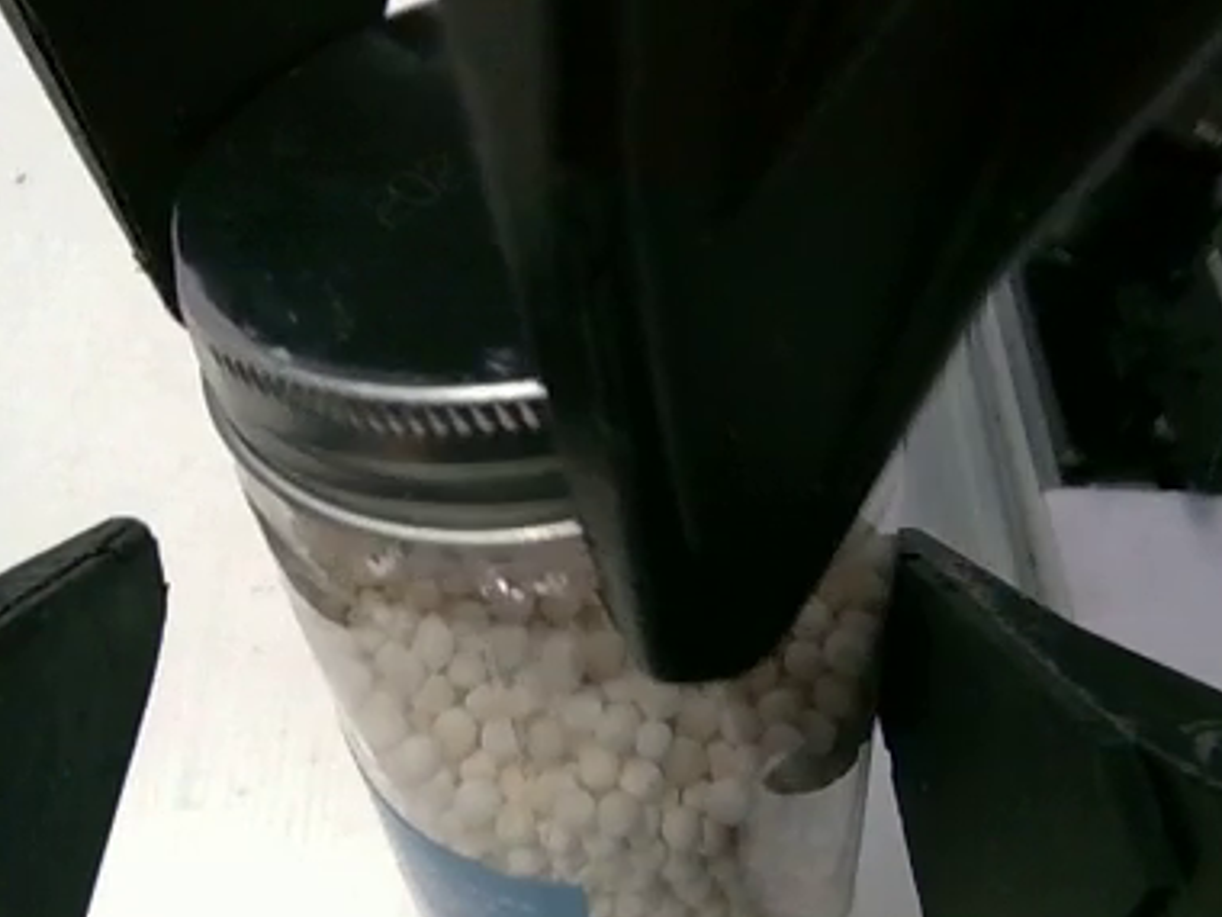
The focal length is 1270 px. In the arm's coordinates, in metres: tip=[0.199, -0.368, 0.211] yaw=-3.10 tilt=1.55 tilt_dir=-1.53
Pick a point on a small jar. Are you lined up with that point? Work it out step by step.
Small jar: pixel (628, 851)
Spot straight below the gripper: (505, 553)
Error right in the image ~ 0.011 m
Error up in the image ~ -0.042 m
Image right, in the arm's axes = (cos(yaw), sin(yaw)) = (cos(-3.10), sin(-3.10)) = (-0.999, -0.042)
Image up, in the arm's axes = (-sin(yaw), cos(yaw)) = (0.042, -0.999)
Move = error right * image right + error up * image up = 0.011 * (-0.999, -0.042) + (-0.042) * (0.042, -0.999) = (-0.013, 0.041) m
Goal = tip + move = (0.199, -0.368) + (-0.013, 0.041) = (0.186, -0.327) m
Distance to move = sqrt((-0.013)**2 + 0.041**2) = 0.043 m
Lined up (within 0.02 m)? 0.043 >= 0.02, so no
